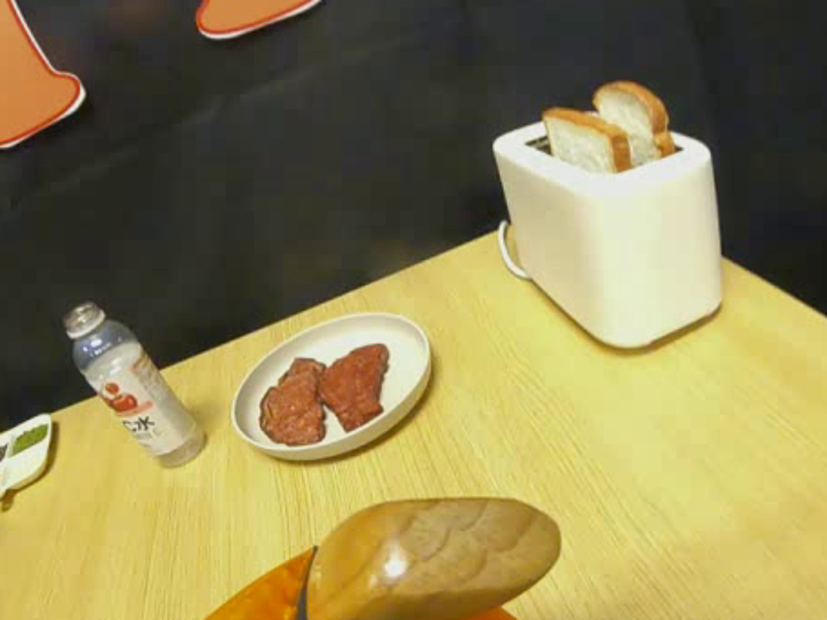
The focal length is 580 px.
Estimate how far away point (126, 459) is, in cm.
61.3
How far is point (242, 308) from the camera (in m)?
0.789
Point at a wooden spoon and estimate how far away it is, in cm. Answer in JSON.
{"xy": [393, 595], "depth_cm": 7.9}
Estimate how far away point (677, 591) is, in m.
0.253
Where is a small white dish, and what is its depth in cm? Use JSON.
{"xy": [378, 326], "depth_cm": 60.9}
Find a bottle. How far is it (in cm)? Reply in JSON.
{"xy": [111, 359], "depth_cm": 50.1}
